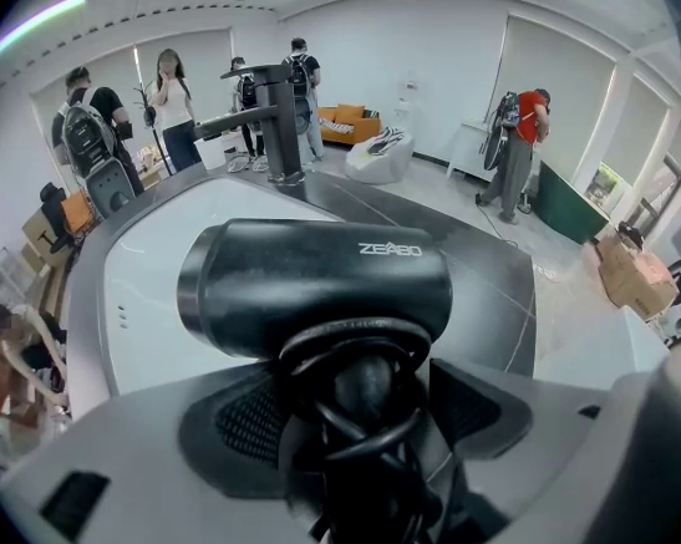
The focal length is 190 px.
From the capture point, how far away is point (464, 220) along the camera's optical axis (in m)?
1.494

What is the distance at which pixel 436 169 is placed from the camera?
223.8 cm

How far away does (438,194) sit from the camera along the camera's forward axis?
1.789 metres

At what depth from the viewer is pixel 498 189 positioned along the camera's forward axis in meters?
1.441

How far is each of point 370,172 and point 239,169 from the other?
70.35 inches

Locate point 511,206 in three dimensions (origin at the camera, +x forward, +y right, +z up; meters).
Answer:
(1.370, 1.680, 0.670)

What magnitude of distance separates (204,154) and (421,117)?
300.2 centimetres

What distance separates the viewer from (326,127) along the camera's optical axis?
8.588 ft

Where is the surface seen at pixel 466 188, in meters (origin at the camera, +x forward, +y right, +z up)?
(1.903, 1.536, 1.049)

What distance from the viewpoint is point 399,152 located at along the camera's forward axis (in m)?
1.692

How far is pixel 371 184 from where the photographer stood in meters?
1.947

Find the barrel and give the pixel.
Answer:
(325, 283)

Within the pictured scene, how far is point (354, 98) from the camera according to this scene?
2.458 meters
